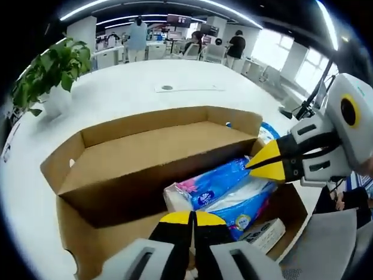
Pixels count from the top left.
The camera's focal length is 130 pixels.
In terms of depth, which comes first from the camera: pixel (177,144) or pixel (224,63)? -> pixel (177,144)
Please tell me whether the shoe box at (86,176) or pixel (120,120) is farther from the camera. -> pixel (120,120)
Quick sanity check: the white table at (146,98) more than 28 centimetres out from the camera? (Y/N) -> Y
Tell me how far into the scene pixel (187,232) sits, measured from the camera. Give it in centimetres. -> 6.4 centimetres
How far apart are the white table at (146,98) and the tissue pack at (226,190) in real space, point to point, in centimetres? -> 36.0 centimetres
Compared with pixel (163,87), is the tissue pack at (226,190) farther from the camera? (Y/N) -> N
